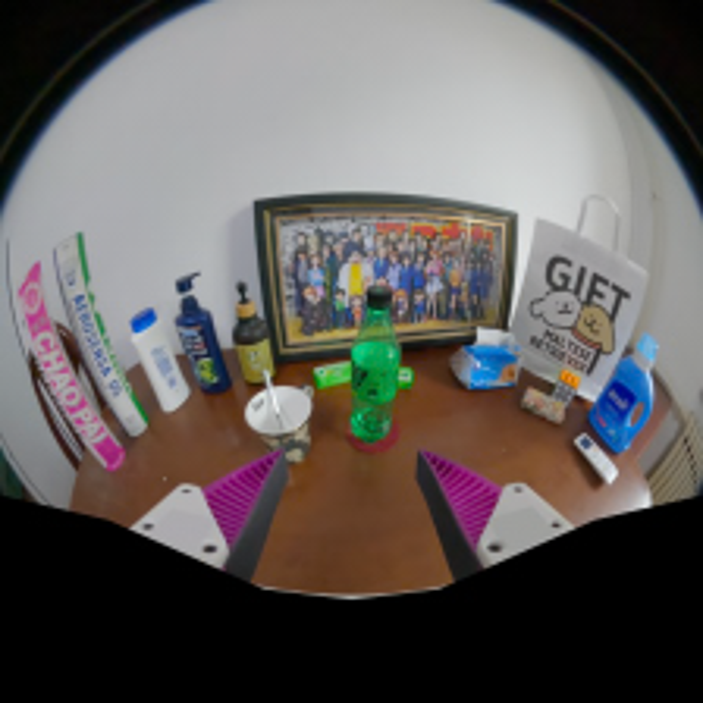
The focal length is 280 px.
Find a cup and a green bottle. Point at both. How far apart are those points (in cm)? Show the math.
Cup: at (290, 434), depth: about 33.9 cm
Green bottle: at (375, 349), depth: about 32.3 cm
Gap across the image: about 15.3 cm
Depth gap = 33.9 - 32.3 = 1.6 cm
Total distance = sqrt(gap across the image^2 + depth gap^2) = sqrt(15.3^2 + 1.6^2) = 15.4 cm
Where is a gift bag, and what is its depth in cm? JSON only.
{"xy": [579, 302], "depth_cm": 42.3}
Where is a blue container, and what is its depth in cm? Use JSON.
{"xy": [196, 331], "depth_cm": 43.1}
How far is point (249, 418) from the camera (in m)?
0.352
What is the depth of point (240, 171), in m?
0.444
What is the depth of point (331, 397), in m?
0.519
